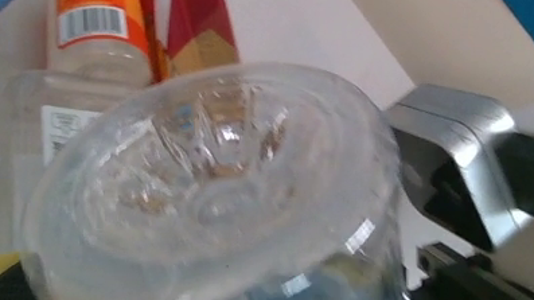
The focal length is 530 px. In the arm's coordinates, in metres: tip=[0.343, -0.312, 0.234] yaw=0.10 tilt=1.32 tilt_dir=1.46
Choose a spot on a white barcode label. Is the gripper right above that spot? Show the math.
White barcode label: pixel (93, 20)
Going straight down, the gripper lands: below the image
Offset right in the image ≈ -0.037 m
Offset up in the image ≈ 0.197 m
Image right, in the arm's axes = (cos(yaw), sin(yaw)) = (cos(0.10), sin(0.10)) = (0.995, 0.100)
Image up, in the arm's axes = (-sin(yaw), cos(yaw)) = (-0.100, 0.995)
Move = offset right · image right + offset up · image up = -0.037 · (0.995, 0.100) + 0.197 · (-0.100, 0.995) = (-0.057, 0.192) m
Goal = tip + move = (0.343, -0.312) + (-0.057, 0.192) = (0.286, -0.120) m
Length of the move = √((-0.057)² + 0.192²) = 0.200 m
Lined up (within 0.02 m)? 0.200 ≥ 0.02, so no
